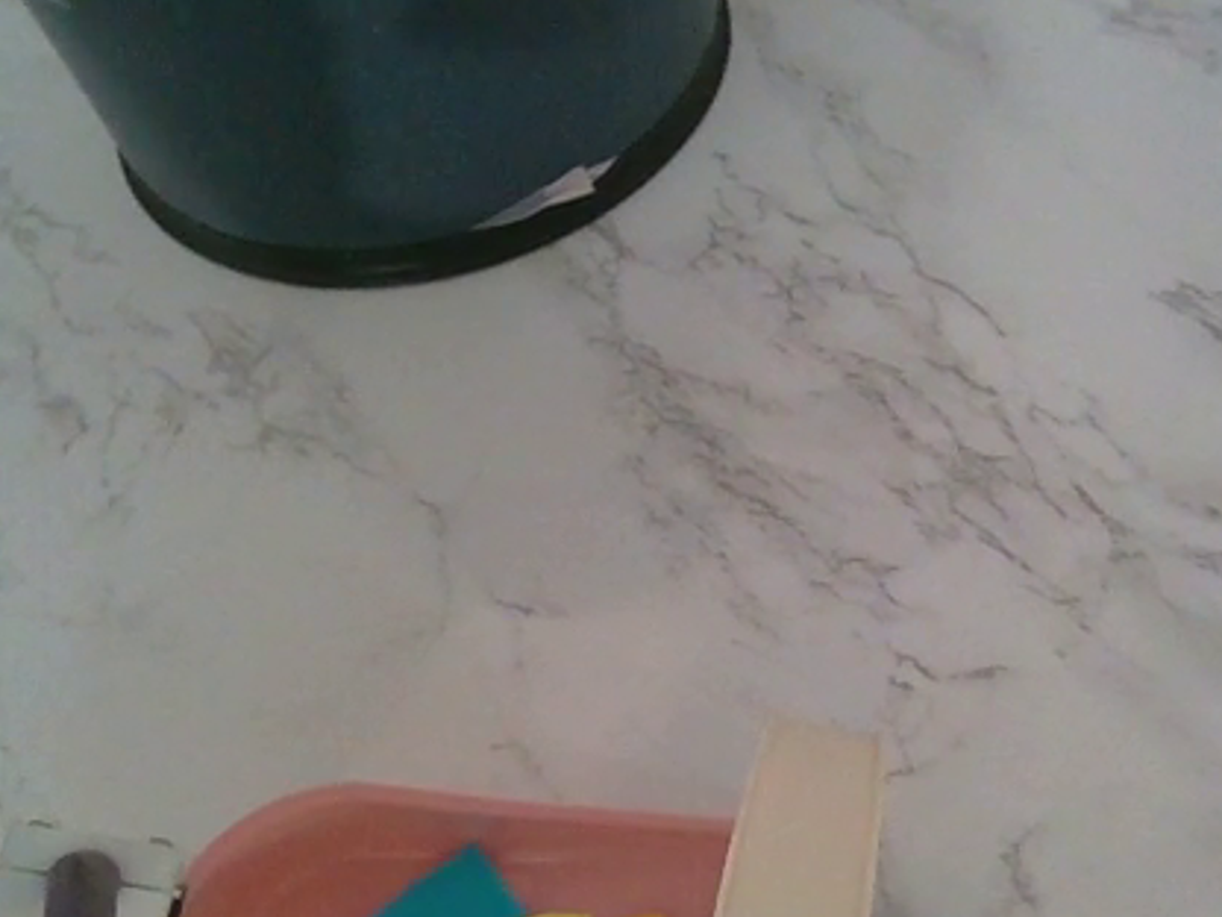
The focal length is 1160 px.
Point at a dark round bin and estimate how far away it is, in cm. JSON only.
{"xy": [351, 39], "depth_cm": 30.8}
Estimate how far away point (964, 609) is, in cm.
30.5
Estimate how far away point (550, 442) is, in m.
0.344
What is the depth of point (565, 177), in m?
0.371
